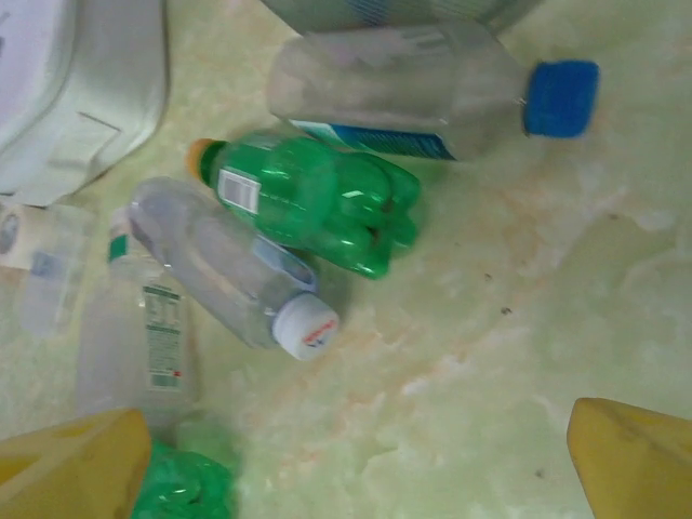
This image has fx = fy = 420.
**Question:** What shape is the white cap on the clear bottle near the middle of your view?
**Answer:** Round, like a short cylinder

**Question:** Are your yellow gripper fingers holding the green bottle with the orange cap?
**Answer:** No, that bottle is lying on the surface away from your fingers.

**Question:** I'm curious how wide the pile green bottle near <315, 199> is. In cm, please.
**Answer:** 5.5 cm

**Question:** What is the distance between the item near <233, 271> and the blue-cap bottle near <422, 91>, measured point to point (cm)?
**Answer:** 13.1 cm

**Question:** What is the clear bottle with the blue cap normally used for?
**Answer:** Holding drinks

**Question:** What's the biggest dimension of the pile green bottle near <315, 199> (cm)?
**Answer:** 11.9 cm

